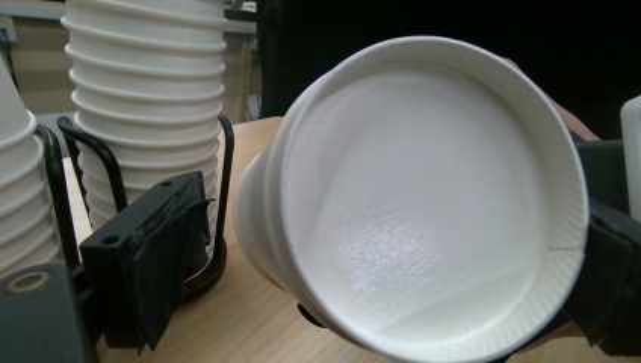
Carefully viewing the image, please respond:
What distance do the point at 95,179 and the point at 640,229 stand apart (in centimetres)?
24.1

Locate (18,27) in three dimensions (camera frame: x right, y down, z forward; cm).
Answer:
(-104.6, -53.3, 113.5)

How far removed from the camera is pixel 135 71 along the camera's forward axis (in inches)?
6.65

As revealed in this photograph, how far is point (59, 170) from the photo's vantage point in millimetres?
163

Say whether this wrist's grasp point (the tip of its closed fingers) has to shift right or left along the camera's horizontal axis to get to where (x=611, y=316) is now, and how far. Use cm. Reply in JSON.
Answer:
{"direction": "right", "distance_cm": 4.4}

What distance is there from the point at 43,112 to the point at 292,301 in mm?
1507

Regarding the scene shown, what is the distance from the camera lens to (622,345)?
2.39 inches

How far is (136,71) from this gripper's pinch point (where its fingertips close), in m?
0.135

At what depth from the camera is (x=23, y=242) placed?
15.7 centimetres

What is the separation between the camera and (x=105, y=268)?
6.3 cm

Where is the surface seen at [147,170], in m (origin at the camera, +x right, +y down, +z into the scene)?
(-0.104, -0.007, 0.197)

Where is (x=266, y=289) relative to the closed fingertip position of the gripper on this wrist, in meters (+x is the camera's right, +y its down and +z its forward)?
(-0.054, 0.082, 0.159)

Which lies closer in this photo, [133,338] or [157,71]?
[133,338]

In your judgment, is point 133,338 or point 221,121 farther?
point 221,121

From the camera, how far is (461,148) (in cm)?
7.5

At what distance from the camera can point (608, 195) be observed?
3.70 inches

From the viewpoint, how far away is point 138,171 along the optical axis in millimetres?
196

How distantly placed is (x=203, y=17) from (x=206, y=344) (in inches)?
8.10

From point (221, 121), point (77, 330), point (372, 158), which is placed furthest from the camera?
point (221, 121)

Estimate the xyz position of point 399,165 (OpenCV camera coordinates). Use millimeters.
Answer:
(17, -3, 72)

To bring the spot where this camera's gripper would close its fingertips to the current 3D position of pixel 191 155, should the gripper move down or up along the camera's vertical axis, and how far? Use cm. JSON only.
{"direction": "up", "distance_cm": 2.4}

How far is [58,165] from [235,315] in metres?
0.153

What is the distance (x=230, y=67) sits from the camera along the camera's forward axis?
1.826 m

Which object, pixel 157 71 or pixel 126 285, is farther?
pixel 157 71

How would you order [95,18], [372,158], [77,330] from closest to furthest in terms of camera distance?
1. [77,330]
2. [372,158]
3. [95,18]

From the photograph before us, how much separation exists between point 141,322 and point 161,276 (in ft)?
0.034

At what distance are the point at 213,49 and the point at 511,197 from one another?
0.581 feet
